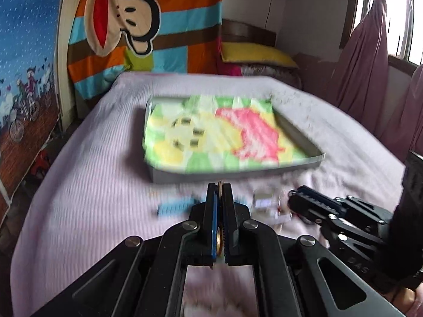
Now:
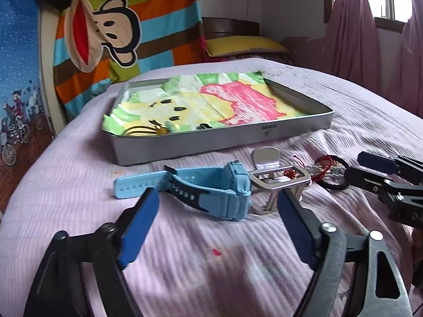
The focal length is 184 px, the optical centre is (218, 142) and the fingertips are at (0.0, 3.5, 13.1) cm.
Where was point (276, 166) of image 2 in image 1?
[269, 200]
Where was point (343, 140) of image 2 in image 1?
[326, 182]
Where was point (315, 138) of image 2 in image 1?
[303, 179]
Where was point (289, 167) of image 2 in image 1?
[278, 203]
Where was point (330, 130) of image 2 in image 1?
[317, 172]
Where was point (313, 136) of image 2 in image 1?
[302, 177]
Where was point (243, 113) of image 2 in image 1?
[250, 145]
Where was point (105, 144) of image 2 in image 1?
[139, 164]
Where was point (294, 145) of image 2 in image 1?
[285, 181]
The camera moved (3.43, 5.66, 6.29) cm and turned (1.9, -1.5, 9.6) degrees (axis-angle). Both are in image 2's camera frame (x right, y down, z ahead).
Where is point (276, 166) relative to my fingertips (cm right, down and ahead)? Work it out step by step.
Match in image 1: (269, 200)
Lens distortion: too large to triangulate
Depth by eye ≈ 17.3 cm
Right of the camera ≈ 5.7 cm
Down from the camera ≈ 2.4 cm
Offset = (right, down, depth) - fingertips = (5.7, 2.4, 17.3) - (0.0, 3.5, 13.1) = (5.7, -1.1, 4.2) cm
Would the fingertips close on that exact spot? no
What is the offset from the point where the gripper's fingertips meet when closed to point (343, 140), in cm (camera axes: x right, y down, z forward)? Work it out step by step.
Match in image 1: (326, 182)
Lens distortion: too large to triangulate
Depth by eye ≈ 24.9 cm
Right of the camera ≈ 20.4 cm
Down from the camera ≈ -0.3 cm
Offset = (right, down, depth) - fingertips = (20.4, -0.3, 24.9) - (0.0, 3.5, 13.1) = (20.4, -3.8, 11.8) cm
Would the fingertips close on that exact spot? no
